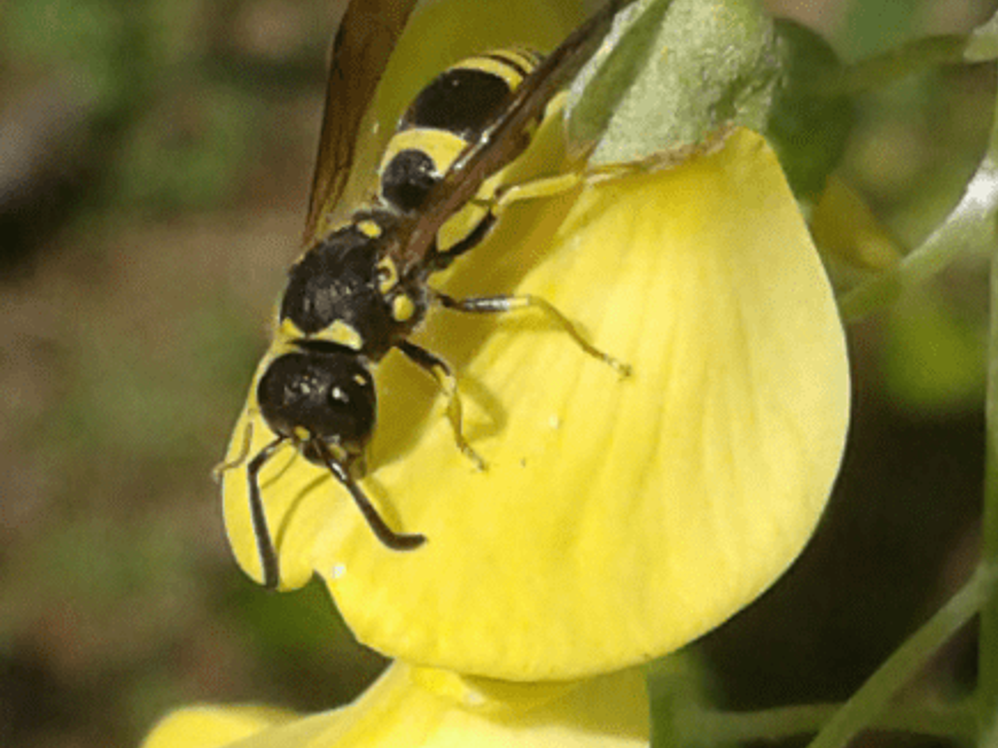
**Looking at this photo, what's the depth of point (519, 182)? [cm] Roughly is fine.**
11 centimeters.

**I'd like the distance from the camera to the yellow flower seen at (574, 432). [cm] Roughly is fine.**
10 centimeters.

**How far does the camera sit from point (675, 244)? [cm] Roughly is fine.**
11 centimeters.

**How far into the scene is point (526, 299), counting from the camera? [cm] Roughly is fine.**
11 centimeters.

**Where along the depth axis is point (643, 577), counting from the camera? [cm] Roughly is fine.**
10 centimeters.

**how far the yellow flower seen at (574, 432) from point (519, 182)
[cm] Roughly is fine.**
1 centimeter.

